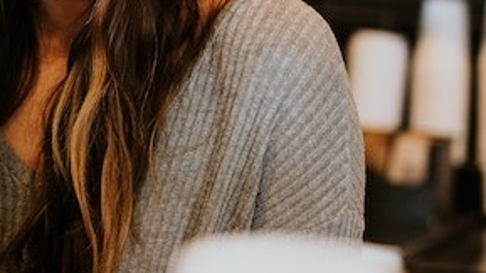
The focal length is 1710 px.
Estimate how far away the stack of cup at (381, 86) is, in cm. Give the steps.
Endpoints: (376, 29), (376, 131)
True span ≈ 19.5 cm
Span in the image = 131 - 29 = 102 px
Depth = focal length * true span / span in the image = 1710 * 19.5 / 102 = 326.9 cm
